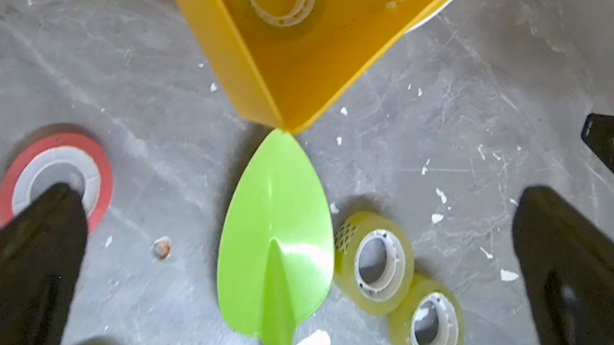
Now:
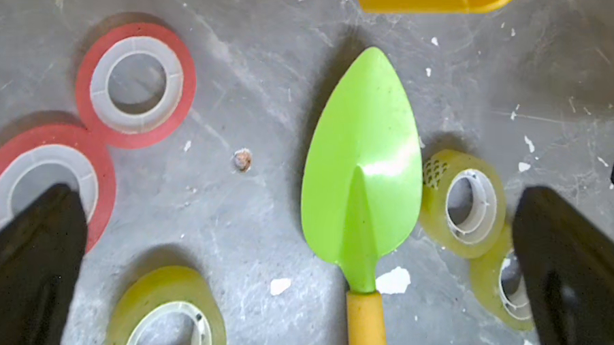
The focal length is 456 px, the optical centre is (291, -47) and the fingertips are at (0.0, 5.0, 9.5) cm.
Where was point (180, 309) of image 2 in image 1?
out of view
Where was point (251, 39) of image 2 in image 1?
[167, 133]
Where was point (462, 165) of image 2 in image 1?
[370, 227]
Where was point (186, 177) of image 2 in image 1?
[108, 271]
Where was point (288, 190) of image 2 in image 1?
[207, 271]
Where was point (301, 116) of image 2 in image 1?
[217, 198]
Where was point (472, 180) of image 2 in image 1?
[384, 239]
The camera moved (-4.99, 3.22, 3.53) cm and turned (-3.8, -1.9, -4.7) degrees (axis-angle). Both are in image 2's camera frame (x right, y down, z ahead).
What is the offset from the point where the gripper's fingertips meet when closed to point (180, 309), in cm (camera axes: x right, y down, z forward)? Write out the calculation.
In image 1: out of view, so can't triangulate
Depth ≈ 19.1 cm
Right of the camera ≈ -4.7 cm
Down from the camera ≈ 14.0 cm
From the fingertips = (right, down, depth) − fingertips = (-4.7, 14.0, 19.1) − (0.0, 5.0, 9.5) = (-4.7, 9.0, 9.6) cm
Would closing now pinch that exact spot? no
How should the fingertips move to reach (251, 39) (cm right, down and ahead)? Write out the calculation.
In image 1: (167, 133)
Lens distortion: small
Corrected for the turn = (167, 133) rotated by (3.8, 1.9, 4.7) degrees = (173, 88)
Disparity in x = 173 − 251 = -78 px
Pixels from centre = 173 − 291 = -118 px
Depth = (focal length × move right − pixels from centre × move ahead) ÷ disparity = (456 × (-4.99) − (-118) × 3.53) ÷ (-78) = (-2275.44 − (-416.54)) ÷ (-78) = -1858.9 ÷ (-78) = 23.8 cm
Right of the camera ≈ -2.1 cm
Down from the camera ≈ 4.2 cm
From the fingertips = (right, down, depth) − fingertips = (-2.1, 4.2, 23.8) − (0.0, 5.0, 9.5) = (-2.1, -0.8, 14.3) cm
Would closing now pinch that exact spot? no
